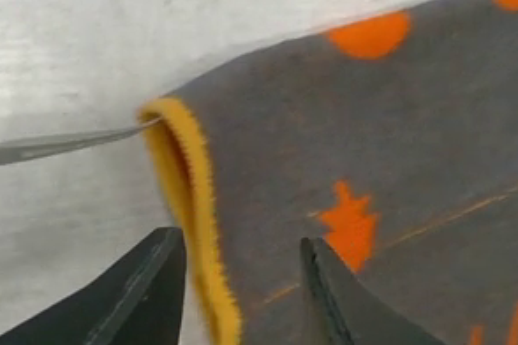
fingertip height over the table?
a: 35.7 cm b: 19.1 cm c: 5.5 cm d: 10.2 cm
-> d
